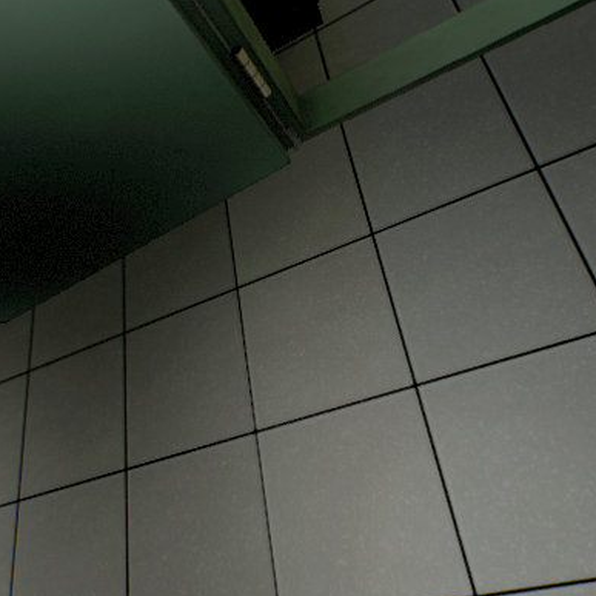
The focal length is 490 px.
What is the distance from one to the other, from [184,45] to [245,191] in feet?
2.02

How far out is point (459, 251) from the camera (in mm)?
1406

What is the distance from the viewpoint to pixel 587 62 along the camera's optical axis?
1.45m

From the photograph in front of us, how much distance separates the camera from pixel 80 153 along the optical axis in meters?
1.52

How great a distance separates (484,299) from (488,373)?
203mm

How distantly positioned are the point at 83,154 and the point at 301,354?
0.90 meters

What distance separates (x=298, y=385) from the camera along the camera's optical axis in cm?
147

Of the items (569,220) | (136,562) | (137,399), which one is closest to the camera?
(569,220)

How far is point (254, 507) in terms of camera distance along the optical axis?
1394mm

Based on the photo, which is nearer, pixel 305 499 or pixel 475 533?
pixel 475 533

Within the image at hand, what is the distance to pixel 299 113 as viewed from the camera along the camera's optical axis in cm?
179

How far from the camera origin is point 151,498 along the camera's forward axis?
5.10ft

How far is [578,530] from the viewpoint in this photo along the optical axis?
105 cm

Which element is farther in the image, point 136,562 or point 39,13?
point 136,562

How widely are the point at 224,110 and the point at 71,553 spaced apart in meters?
1.50

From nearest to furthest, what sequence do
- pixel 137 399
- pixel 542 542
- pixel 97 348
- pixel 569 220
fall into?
pixel 542 542
pixel 569 220
pixel 137 399
pixel 97 348

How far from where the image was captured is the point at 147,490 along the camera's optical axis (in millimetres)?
1572

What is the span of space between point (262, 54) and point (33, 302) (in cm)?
137

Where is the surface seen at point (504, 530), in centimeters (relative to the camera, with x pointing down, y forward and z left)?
(53, 111, -47)

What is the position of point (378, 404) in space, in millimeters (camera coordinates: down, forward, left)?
(294, 1348, -221)

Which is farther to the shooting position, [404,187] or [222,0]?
[404,187]

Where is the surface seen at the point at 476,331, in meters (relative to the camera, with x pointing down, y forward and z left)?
(0.09, 1.30, -0.48)

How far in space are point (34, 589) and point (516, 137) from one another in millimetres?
2095
